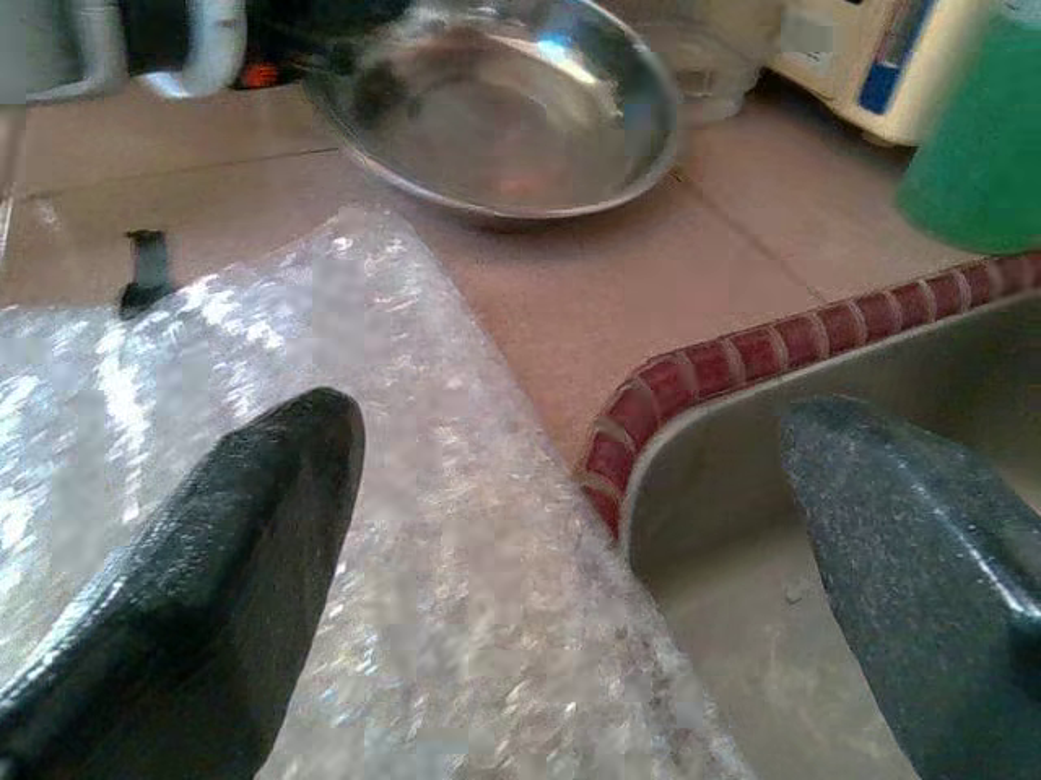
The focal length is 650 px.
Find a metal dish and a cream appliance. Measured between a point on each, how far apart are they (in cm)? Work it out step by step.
Metal dish: at (511, 112), depth ≈ 32.6 cm
Cream appliance: at (884, 60), depth ≈ 28.8 cm
Offset in the image plane ≈ 16.6 cm
Depth offset = 32.6 - 28.8 = 3.8 cm
Total distance = √(offset in the image plane² + depth offset²) = √(16.6² + 3.8²) = 17.0 cm
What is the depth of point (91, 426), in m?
0.17
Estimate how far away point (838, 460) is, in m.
0.08
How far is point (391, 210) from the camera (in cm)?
27.4
